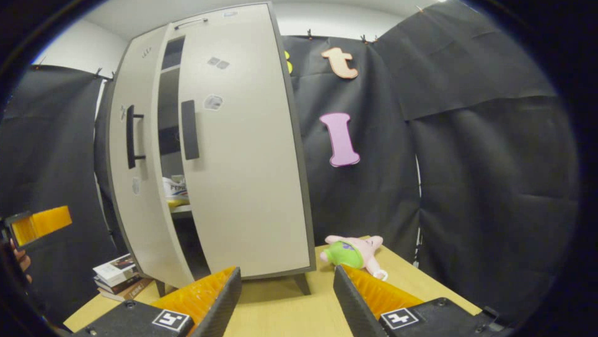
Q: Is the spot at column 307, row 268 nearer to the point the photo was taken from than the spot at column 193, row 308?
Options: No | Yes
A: No
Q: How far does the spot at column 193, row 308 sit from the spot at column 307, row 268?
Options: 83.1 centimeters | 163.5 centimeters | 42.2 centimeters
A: 42.2 centimeters
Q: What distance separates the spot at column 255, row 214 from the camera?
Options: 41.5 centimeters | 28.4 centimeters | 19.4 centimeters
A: 41.5 centimeters
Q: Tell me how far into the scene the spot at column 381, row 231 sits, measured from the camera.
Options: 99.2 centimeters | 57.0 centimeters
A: 99.2 centimeters
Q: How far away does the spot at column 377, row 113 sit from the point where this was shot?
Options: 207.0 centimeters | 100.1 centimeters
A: 100.1 centimeters
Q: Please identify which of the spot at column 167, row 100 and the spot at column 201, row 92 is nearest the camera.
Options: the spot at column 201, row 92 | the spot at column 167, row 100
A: the spot at column 201, row 92
